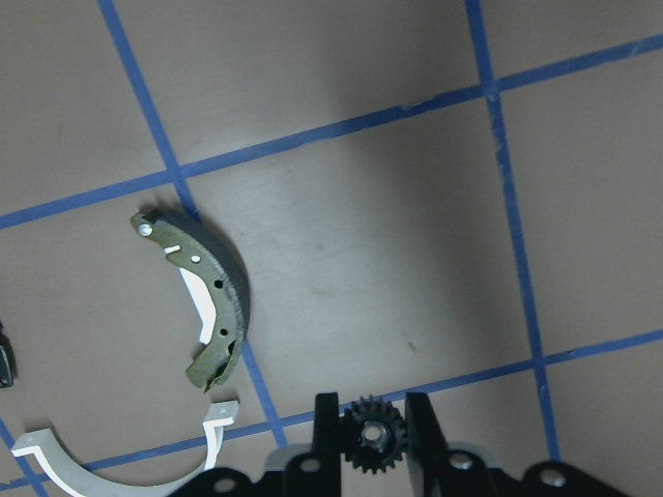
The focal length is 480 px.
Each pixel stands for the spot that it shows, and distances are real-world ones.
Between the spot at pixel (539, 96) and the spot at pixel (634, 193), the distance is 0.110 m.
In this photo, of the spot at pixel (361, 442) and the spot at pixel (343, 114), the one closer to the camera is the spot at pixel (361, 442).
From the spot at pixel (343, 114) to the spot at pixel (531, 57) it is 0.139 m.
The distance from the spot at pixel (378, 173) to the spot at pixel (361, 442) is 0.248 m.
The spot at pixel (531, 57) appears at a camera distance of 0.339 m.
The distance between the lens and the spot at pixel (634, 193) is 0.371 m.
